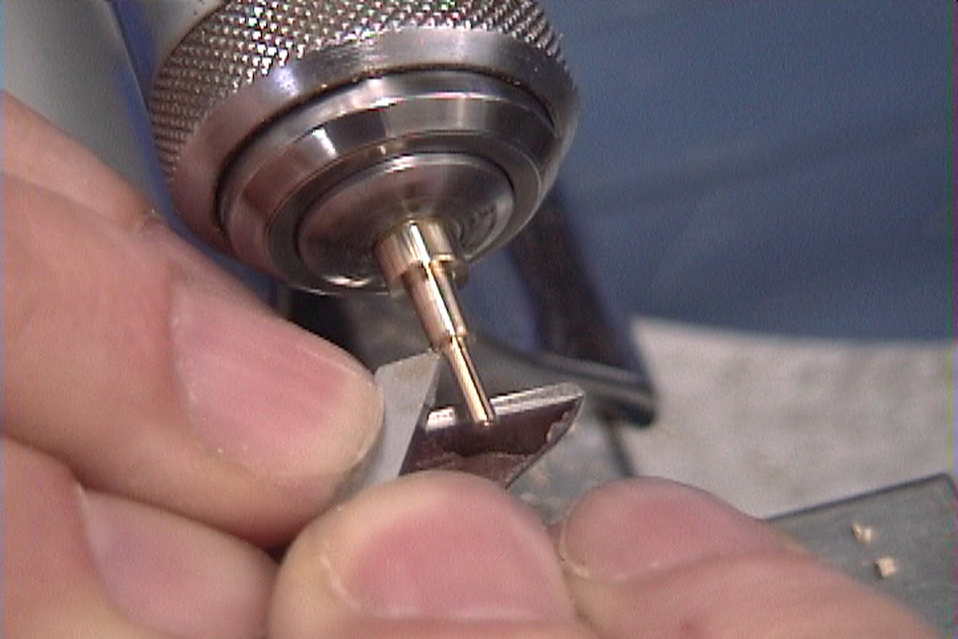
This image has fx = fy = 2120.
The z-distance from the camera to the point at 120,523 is 13 cm.
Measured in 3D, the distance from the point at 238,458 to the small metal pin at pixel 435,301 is 2 cm.
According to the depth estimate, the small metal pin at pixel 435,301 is 15 cm from the camera.
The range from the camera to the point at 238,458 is 13 cm.
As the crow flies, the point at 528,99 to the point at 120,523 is 4 cm.
